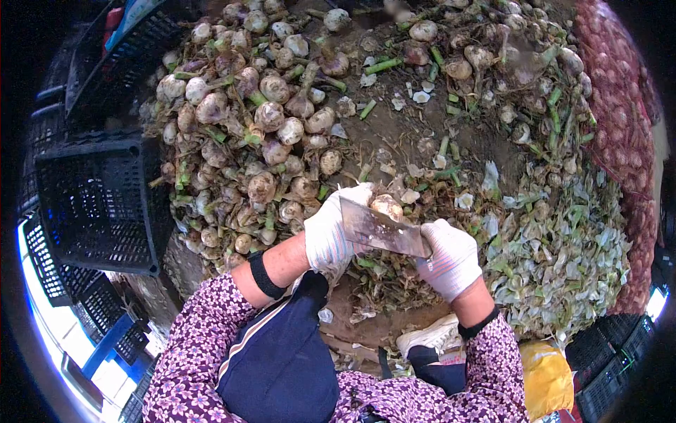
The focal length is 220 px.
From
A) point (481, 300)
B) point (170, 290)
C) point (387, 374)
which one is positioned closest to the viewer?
point (481, 300)

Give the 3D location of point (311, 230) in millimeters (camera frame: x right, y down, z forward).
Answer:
(-45, 27, 258)

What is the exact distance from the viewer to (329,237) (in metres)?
0.250

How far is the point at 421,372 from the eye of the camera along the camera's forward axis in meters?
0.469

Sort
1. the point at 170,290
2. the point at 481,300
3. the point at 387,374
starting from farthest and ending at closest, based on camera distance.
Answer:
the point at 170,290 → the point at 387,374 → the point at 481,300

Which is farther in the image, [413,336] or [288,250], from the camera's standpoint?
[413,336]

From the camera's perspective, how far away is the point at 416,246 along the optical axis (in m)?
0.272

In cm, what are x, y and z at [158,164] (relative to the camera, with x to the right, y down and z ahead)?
(-42.9, -9.8, 34.1)

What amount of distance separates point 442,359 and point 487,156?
710 millimetres

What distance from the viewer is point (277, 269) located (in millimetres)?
250

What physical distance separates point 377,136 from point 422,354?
0.576 meters

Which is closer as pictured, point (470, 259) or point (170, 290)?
point (470, 259)

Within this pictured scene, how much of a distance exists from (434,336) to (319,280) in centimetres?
43.7

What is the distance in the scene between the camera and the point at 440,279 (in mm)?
267

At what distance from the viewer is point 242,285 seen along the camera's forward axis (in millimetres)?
247

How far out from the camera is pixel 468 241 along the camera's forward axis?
0.929ft

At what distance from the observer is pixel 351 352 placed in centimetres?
57.2

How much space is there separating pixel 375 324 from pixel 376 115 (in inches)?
21.71

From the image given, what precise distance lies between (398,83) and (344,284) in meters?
0.482

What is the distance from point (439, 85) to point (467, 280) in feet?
1.244

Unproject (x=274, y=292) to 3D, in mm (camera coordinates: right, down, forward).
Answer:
(-100, 113, 266)

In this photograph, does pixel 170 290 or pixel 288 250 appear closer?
pixel 288 250

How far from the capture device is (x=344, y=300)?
0.534 m
